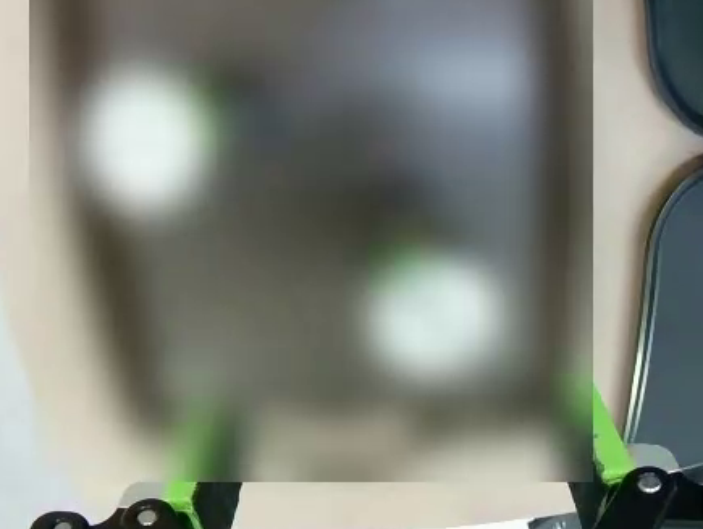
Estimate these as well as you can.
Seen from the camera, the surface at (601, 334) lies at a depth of 35.3 centimeters.
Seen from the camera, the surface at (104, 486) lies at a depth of 41.8 centimeters.
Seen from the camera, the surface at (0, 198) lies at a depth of 33.2 centimeters.
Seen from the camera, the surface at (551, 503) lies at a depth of 41.2 centimeters.
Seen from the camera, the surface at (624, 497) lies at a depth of 8.7 centimeters.
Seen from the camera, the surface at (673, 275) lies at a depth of 33.5 centimeters.
